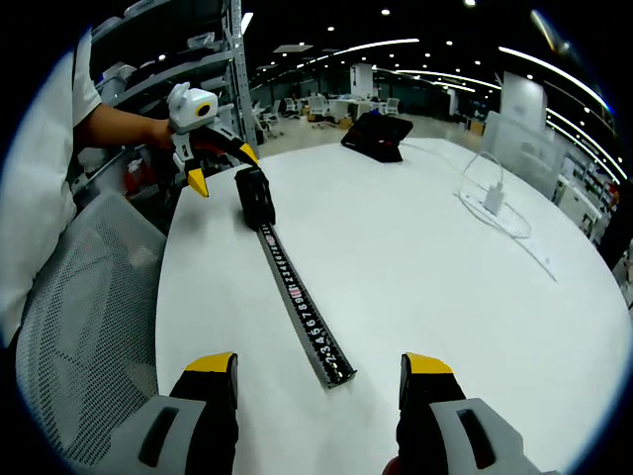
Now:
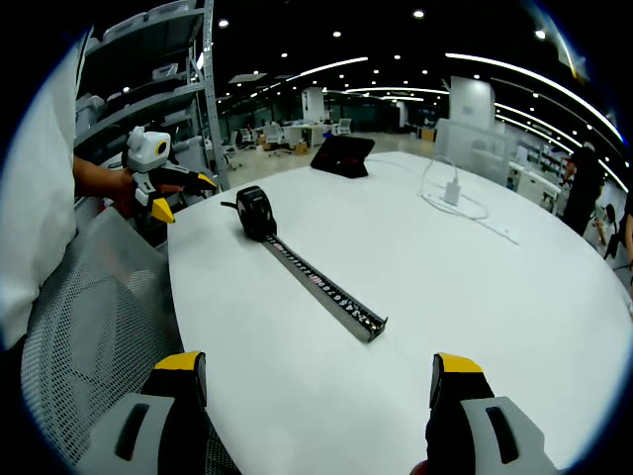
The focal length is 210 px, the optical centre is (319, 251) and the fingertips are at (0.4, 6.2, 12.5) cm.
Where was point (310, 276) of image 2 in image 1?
[289, 287]
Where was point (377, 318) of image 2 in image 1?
[347, 364]
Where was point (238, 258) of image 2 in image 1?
[230, 247]
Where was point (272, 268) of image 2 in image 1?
[258, 264]
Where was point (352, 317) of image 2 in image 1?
[319, 354]
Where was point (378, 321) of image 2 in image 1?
[347, 368]
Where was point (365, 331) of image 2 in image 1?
[328, 376]
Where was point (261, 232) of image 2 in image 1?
[257, 219]
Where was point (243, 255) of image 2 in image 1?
[235, 244]
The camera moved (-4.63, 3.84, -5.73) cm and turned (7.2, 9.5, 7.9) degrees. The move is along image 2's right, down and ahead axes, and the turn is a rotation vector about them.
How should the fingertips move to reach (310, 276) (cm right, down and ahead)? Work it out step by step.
Same point in image 1: (289, 287)
Lens distortion: small
Corrected for the turn = (289, 287) rotated by (-7.2, -9.5, -7.9) degrees = (258, 323)
Disparity in x = 258 - 310 = -52 px
Pixels from centre = 258 - 319 = -61 px
Depth = (focal length * move right - pixels from centre * move ahead) / disparity = (210 * (-4.63) - (-61) * (-5.73)) / (-52) = (-972.3 - 349.53) / (-52) = -1321.83 / (-52) = 25.4 cm
Right of the camera = (x - centre x) * depth / focal length = (310 - 319) * 25.4 / 210 = -1.1 cm
Down from the camera = (y - centre y) * depth / focal length = (276 - 251) * 25.4 / 210 = 3.0 cm
From the fingertips = (right, down, depth) - fingertips = (-1.1, 3.0, 25.4) - (0.4, 6.2, 12.5) = (-1.5, -3.2, 12.9) cm
Between the fingers? no
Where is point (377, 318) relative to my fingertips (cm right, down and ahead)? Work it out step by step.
Same point in image 1: (347, 364)
Lens distortion: too large to triangulate
Estimated depth ≈ 20.0 cm
Right of the camera ≈ 5.9 cm
Down from the camera ≈ 6.8 cm
From the fingertips = (right, down, depth) - fingertips = (5.9, 6.8, 20.0) - (0.4, 6.2, 12.5) = (5.5, 0.6, 7.5) cm
Between the fingers? no
